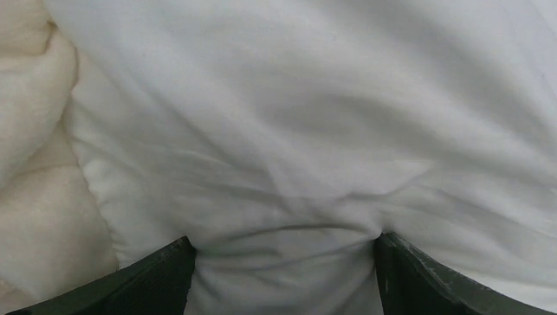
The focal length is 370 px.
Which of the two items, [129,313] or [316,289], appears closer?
[129,313]

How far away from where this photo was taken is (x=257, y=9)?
0.119 metres

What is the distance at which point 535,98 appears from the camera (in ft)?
0.406

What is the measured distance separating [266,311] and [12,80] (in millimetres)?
111

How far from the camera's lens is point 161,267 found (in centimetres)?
11.1

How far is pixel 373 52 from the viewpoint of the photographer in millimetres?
124

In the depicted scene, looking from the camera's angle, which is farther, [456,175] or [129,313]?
[456,175]

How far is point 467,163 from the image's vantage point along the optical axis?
132mm

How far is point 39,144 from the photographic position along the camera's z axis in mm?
123

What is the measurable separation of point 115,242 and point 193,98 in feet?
0.203

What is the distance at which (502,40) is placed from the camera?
0.397ft

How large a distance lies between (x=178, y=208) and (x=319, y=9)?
0.271 feet

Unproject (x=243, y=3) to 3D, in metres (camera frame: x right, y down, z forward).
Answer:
(-0.010, -0.048, 0.119)

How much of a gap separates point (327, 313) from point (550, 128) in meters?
0.107

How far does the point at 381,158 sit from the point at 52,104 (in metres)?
0.110

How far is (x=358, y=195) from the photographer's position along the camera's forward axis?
13.2 centimetres

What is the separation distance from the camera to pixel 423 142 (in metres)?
0.130

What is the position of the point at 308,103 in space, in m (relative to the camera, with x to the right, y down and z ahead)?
(0.011, -0.018, 0.127)

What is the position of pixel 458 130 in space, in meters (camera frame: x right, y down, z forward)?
(0.064, -0.010, 0.128)

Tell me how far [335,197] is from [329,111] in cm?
3.0

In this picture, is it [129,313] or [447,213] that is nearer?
[129,313]
